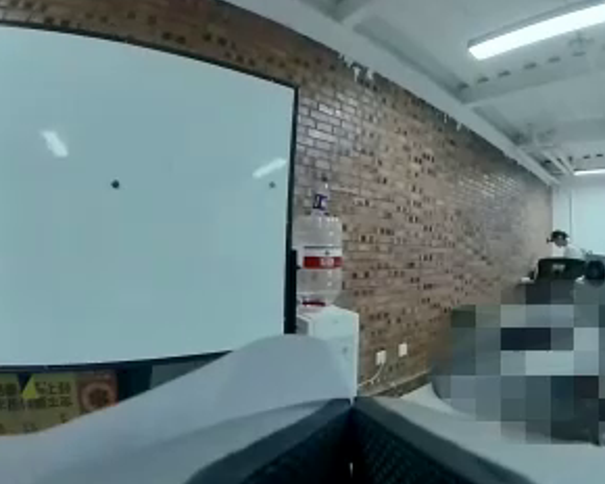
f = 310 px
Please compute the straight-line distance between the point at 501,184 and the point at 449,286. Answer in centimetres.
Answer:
About 165.0 cm
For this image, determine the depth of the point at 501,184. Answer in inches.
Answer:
About 127.2 in
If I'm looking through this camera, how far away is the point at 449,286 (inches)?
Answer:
About 100.9 in
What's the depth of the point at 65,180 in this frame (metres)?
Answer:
About 0.704 m
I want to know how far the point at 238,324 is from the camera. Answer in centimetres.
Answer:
About 92.2 cm
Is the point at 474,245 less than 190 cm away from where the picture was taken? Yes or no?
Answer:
No
